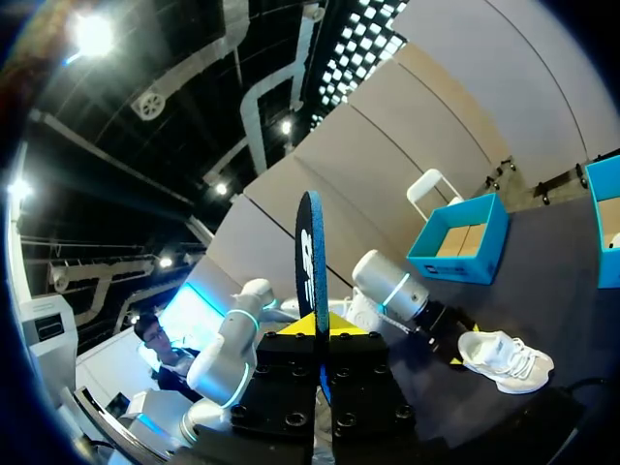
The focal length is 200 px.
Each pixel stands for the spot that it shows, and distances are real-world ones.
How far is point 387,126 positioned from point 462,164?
97.7cm

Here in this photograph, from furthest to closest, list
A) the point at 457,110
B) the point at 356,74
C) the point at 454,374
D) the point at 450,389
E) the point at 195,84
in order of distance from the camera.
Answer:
the point at 356,74 > the point at 195,84 > the point at 457,110 > the point at 454,374 > the point at 450,389

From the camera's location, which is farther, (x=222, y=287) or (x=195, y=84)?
(x=195, y=84)

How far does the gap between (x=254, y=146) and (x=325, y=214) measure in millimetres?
4761

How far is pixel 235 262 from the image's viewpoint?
183.6 cm

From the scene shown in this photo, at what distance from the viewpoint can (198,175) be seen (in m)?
4.969

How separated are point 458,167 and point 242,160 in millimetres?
5736

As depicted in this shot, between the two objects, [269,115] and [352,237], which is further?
[269,115]

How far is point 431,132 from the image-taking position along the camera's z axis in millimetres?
1768

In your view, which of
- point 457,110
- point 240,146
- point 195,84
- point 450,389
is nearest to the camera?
point 450,389

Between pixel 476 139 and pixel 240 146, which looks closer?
pixel 476 139

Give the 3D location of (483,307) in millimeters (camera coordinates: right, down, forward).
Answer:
(492, 213, 458)

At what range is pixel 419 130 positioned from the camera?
70.32 inches

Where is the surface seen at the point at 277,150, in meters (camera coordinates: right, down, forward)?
(-1.424, -2.694, 5.757)

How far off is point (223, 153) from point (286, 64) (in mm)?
2986

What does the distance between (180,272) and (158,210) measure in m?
2.817

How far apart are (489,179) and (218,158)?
20.039ft

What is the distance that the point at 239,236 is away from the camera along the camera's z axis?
68.74 inches

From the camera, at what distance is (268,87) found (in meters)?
3.989

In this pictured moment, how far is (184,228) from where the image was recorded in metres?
5.522

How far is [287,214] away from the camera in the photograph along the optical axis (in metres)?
1.741

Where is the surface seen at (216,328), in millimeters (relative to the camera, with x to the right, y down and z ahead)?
(-1052, 888, 1659)

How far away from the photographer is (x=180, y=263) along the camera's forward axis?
5914 millimetres
